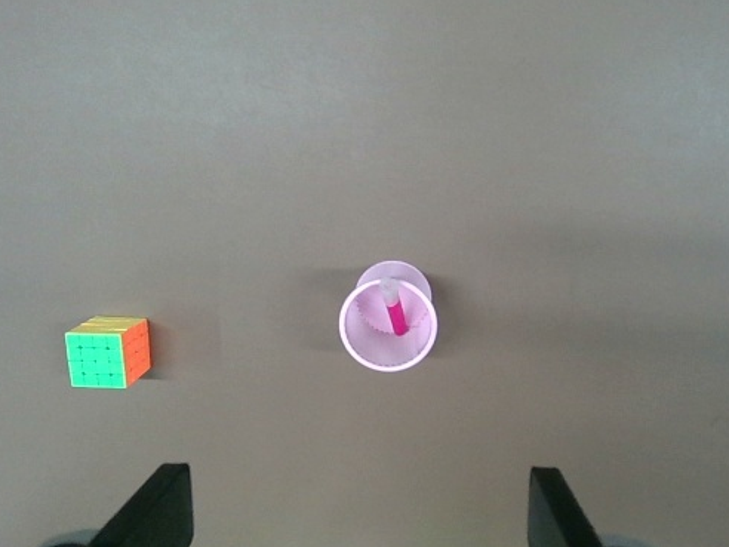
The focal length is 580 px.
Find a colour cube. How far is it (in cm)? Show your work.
Location: (107, 349)
Edges: (108, 316), (108, 387)
Span in the image = 387 − 316 = 71 px
Actual span ≈ 7.9 cm
Distance from the camera = focal length × actual span ÷ span in the image = 580 × 7.9 ÷ 71 = 64.5 cm
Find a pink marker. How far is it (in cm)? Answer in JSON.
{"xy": [387, 285], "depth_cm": 51.4}
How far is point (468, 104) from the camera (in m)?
0.57
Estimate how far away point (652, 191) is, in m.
0.58
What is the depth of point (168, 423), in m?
0.67
